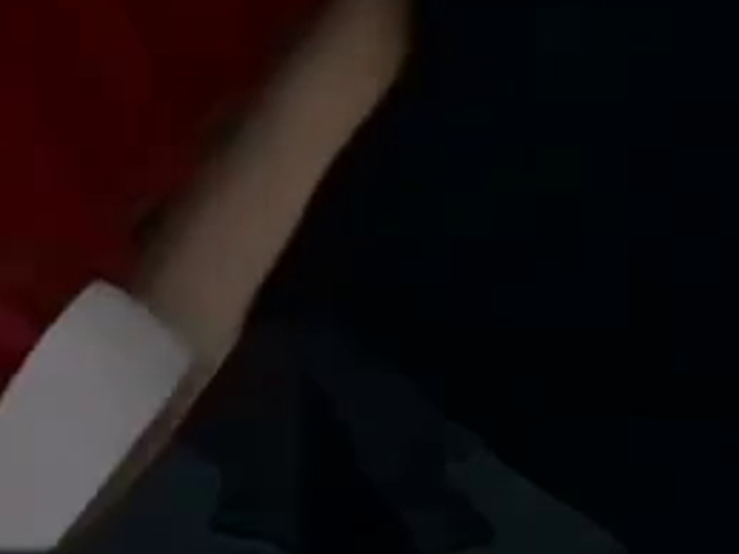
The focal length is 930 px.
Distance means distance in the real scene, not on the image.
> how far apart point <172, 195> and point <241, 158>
roughly 2.5 centimeters
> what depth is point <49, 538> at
roughly 21.6 centimeters
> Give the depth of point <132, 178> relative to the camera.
roughly 23.7 centimeters
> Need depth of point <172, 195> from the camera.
roughly 29.3 centimeters
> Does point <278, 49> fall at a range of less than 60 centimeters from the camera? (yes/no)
yes
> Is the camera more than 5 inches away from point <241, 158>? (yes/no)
yes
